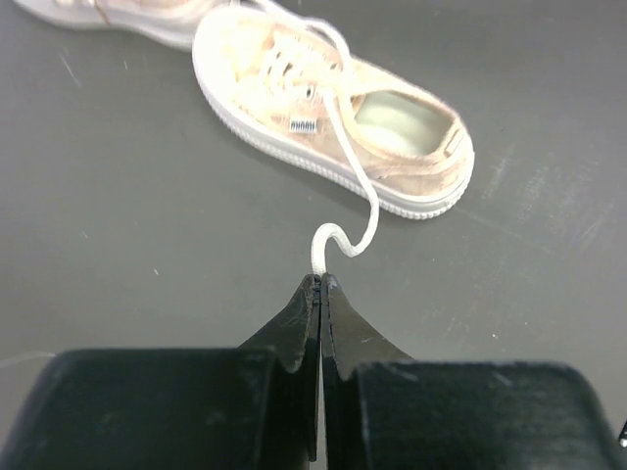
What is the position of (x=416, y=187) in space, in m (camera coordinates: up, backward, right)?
(0.032, -0.254, 0.065)

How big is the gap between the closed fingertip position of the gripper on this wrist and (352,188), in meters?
0.17

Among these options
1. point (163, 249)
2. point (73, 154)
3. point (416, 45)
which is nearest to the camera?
point (416, 45)

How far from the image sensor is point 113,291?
348mm

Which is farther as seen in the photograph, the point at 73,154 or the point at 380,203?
the point at 73,154

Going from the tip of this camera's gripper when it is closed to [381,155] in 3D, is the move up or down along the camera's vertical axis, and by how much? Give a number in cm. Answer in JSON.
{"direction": "up", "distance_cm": 7.0}

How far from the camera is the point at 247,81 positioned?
289mm

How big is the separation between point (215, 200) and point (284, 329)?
0.27 metres

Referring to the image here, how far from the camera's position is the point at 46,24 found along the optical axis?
394 millimetres

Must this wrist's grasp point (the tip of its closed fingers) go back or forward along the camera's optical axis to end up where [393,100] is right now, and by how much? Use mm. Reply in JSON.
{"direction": "forward", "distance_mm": 101}

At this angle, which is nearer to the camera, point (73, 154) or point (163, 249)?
point (163, 249)

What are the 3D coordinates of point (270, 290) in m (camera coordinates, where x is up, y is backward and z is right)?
(-0.046, -0.322, -0.040)

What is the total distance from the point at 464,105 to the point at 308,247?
0.17 m

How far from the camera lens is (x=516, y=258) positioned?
0.954 feet

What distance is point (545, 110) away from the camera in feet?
0.98

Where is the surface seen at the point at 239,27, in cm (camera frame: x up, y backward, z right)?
(16.3, -29.7, -6.2)

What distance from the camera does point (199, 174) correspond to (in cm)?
34.5

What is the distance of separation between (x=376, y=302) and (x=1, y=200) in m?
0.38

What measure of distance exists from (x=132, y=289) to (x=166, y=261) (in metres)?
0.04

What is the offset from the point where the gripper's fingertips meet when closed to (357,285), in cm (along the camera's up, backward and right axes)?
(-2.1, -16.1, 3.0)

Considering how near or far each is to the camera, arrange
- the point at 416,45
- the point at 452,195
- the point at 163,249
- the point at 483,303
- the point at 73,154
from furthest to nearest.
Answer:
the point at 73,154
the point at 163,249
the point at 416,45
the point at 483,303
the point at 452,195

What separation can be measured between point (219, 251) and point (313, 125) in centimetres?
14.1

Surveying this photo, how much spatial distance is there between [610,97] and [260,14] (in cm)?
27.9

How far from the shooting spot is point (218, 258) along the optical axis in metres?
0.33

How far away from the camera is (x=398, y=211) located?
0.29 m

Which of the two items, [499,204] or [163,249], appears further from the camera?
[163,249]

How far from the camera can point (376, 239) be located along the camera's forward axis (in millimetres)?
311
